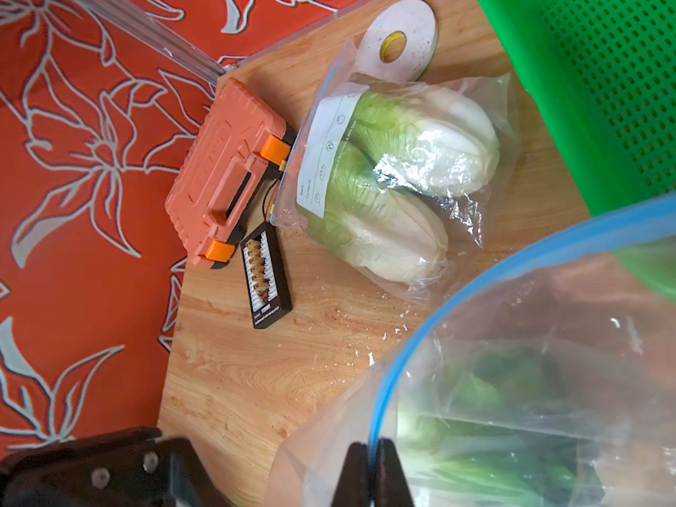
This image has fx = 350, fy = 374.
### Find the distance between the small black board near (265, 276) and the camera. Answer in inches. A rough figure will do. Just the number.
21

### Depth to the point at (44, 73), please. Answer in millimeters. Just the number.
626

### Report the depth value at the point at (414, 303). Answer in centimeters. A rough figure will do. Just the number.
39

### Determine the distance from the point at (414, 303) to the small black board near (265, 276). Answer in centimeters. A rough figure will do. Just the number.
25

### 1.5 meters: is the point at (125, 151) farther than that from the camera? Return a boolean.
false

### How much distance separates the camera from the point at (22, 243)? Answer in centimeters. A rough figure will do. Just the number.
60

